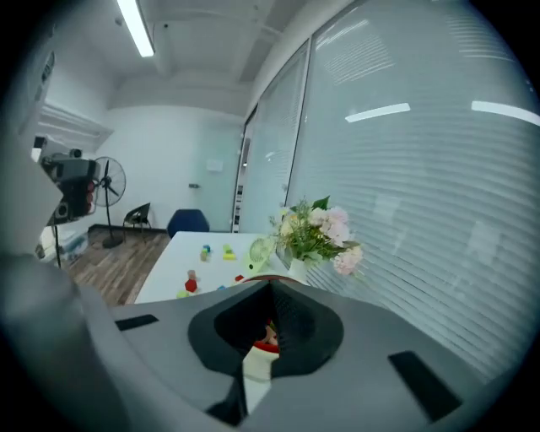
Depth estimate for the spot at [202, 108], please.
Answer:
73.5 inches
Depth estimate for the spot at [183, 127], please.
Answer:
72.9 inches
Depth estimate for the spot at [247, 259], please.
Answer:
22.8 inches
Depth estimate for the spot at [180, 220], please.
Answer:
46.9 inches
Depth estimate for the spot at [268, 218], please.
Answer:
35.4 inches
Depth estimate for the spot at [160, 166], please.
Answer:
74.2 inches
